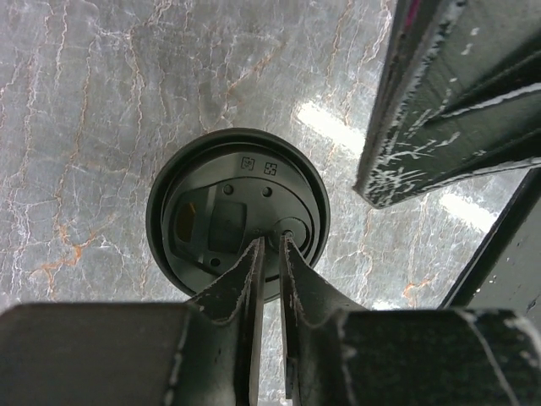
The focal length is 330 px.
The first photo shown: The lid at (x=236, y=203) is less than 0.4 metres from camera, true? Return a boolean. True
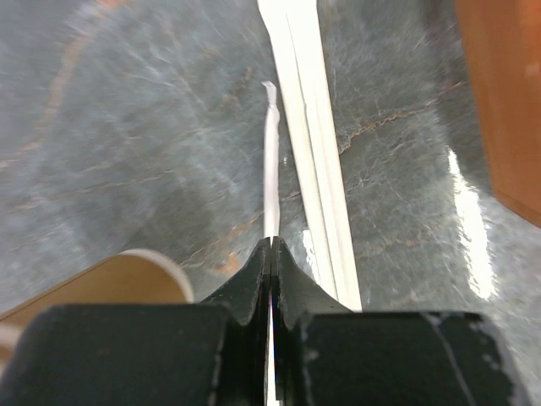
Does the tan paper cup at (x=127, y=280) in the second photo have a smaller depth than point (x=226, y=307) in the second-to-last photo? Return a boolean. False
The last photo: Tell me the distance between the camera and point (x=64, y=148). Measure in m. 0.188
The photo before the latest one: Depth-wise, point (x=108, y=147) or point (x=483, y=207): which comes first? point (x=108, y=147)
